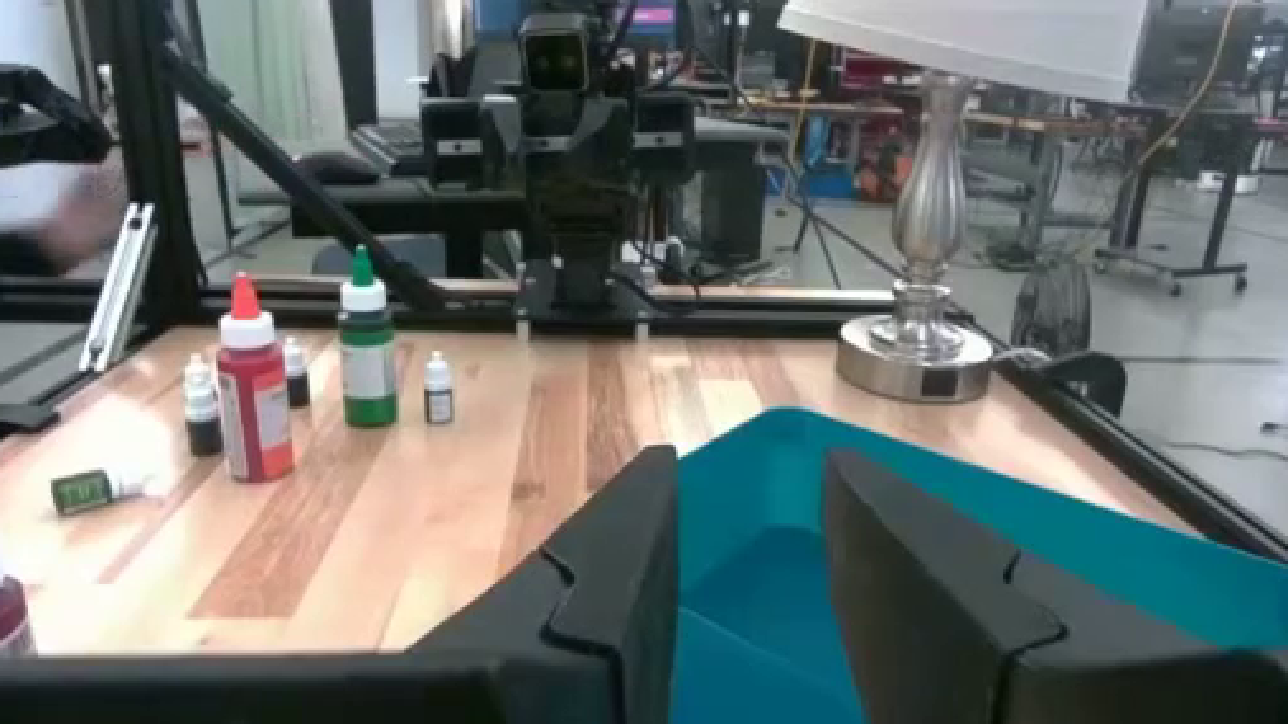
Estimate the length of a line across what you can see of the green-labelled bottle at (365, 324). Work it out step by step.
Actual span ≈ 11.8 cm
Edges: (360, 247), (372, 424)
Apparent span = sqrt((372 - 360)^2 + (424 - 247)^2) = 177 px
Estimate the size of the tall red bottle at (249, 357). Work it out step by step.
Actual span ≈ 12.1 cm
Edges: (241, 273), (261, 480)
Apparent span = sqrt((261 - 241)^2 + (480 - 273)^2) = 208 px
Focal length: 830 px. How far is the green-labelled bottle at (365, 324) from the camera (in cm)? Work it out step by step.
Distance from the camera = focal length * actual span / apparent span = 830 * 11.8 / 177 = 55.3 cm
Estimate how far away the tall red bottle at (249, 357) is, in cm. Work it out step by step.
Distance from the camera = focal length * actual span / apparent span = 830 * 12.1 / 208 = 48.3 cm
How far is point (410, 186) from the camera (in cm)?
108.6
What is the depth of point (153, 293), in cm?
70.0
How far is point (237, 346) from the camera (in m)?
0.46
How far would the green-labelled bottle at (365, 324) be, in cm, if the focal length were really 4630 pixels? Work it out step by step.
Distance from the camera = focal length * actual span / apparent span = 4630 * 11.8 / 177 = 308.7 cm
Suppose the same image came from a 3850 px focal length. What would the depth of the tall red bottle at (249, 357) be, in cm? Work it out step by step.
Distance from the camera = focal length * actual span / apparent span = 3850 * 12.1 / 208 = 224.0 cm
